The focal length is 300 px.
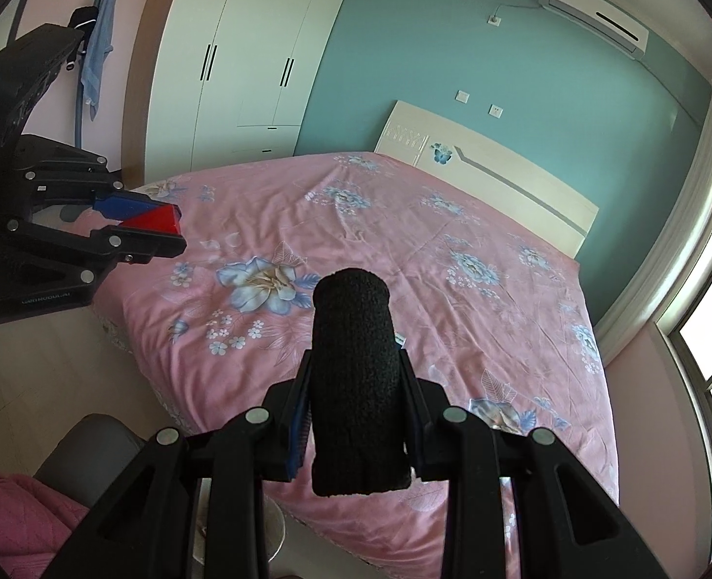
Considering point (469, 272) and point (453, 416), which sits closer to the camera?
point (453, 416)

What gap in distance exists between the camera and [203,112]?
167.8cm

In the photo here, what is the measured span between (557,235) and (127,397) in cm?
266.5

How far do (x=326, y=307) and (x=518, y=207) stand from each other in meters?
2.267

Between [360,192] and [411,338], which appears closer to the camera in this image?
[411,338]

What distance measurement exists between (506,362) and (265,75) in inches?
98.57

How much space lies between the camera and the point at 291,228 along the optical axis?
2.937 feet

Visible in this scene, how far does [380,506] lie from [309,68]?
3.005 meters

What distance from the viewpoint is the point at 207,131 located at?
5.938ft

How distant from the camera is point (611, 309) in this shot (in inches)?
65.89

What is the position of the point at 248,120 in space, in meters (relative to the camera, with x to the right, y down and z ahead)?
(-0.886, -1.386, 2.071)

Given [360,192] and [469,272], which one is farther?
[360,192]

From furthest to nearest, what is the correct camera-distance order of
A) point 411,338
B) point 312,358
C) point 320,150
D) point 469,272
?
point 320,150, point 469,272, point 411,338, point 312,358

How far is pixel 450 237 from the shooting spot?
1287mm

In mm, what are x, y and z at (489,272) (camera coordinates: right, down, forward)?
(544, -68, 1139)

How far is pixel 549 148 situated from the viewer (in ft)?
5.521

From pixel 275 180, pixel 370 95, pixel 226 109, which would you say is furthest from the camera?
pixel 370 95

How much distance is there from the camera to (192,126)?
167.4 centimetres

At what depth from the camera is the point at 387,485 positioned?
3.03 inches

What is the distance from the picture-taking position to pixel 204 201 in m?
0.871

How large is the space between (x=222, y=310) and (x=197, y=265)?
160mm

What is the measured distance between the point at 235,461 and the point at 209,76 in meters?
2.310

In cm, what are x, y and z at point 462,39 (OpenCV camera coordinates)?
(83.7, -195.3, 161.8)
